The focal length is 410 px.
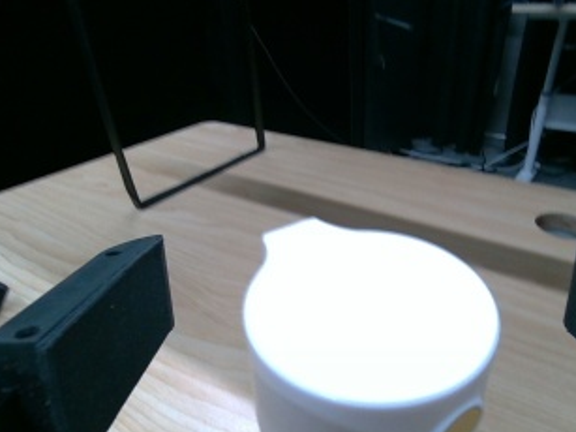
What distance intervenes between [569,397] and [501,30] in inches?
87.23

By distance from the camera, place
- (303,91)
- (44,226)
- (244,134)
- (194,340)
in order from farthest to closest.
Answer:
(303,91) → (244,134) → (44,226) → (194,340)

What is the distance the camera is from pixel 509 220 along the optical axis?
36.3 cm

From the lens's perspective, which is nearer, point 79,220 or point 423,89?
point 79,220

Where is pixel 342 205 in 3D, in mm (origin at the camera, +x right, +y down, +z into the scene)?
(55, -10, 409)

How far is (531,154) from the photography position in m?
1.831

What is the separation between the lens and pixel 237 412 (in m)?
0.210

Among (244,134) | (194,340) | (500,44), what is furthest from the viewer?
(500,44)

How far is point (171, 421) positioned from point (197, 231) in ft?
0.629

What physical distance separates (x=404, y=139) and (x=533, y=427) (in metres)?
2.080

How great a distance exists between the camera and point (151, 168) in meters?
0.522

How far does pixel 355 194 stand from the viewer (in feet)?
1.407

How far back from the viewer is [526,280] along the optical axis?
0.286m

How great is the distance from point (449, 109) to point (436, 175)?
1.991 meters

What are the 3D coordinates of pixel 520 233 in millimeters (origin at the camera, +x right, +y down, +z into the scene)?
(205, 16, 341)

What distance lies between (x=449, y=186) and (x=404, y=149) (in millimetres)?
1838

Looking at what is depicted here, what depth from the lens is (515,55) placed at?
6.530 feet

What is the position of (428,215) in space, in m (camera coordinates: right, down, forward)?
(0.136, -0.001, 0.382)

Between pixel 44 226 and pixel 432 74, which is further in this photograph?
pixel 432 74

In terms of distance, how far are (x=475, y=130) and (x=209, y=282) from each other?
7.379ft

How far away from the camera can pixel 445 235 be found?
34.7 centimetres

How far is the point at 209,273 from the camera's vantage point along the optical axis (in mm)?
319
